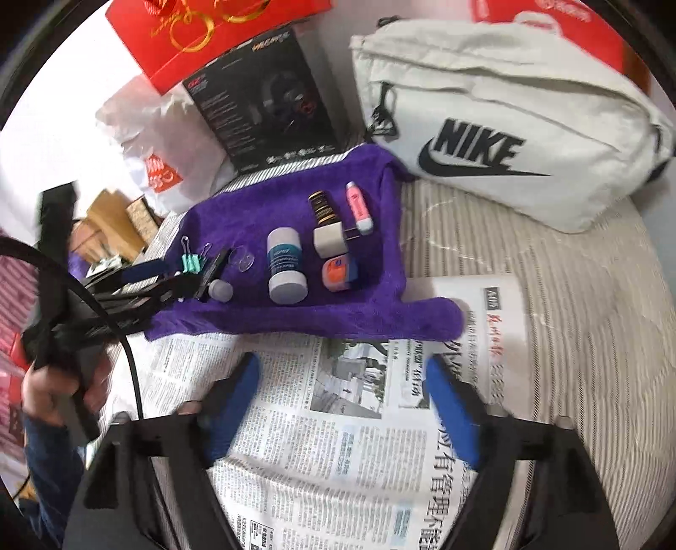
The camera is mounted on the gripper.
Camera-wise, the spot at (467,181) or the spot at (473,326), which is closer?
spot at (473,326)
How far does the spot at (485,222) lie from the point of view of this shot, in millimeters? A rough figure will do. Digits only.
242
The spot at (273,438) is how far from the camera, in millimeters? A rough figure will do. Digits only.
191
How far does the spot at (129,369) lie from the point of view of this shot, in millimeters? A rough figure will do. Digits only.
285
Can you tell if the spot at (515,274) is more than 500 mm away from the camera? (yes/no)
no
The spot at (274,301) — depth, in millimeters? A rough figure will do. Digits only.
241
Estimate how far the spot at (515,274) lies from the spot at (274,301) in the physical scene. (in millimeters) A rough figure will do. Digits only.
229
